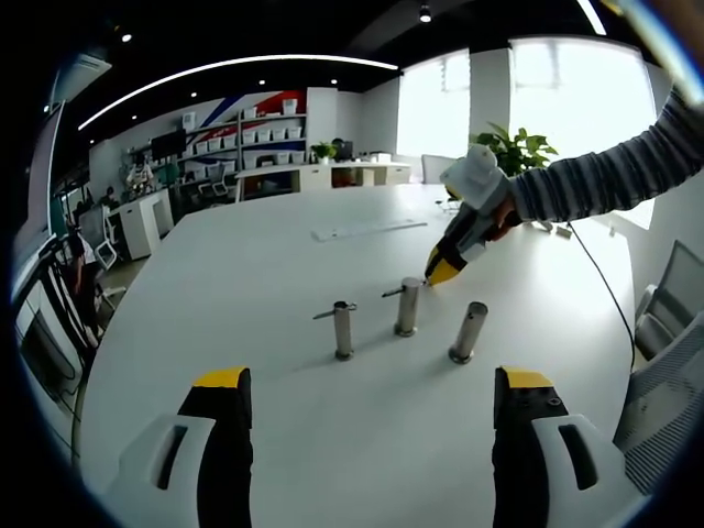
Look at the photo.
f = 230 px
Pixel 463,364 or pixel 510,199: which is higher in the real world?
pixel 510,199
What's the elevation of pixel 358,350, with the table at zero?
0.0cm
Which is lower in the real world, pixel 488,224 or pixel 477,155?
pixel 488,224
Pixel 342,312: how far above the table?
5.9cm
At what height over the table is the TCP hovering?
7.5cm
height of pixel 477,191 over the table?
14.8cm
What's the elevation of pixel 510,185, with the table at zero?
16.2cm
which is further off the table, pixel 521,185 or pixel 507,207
pixel 521,185
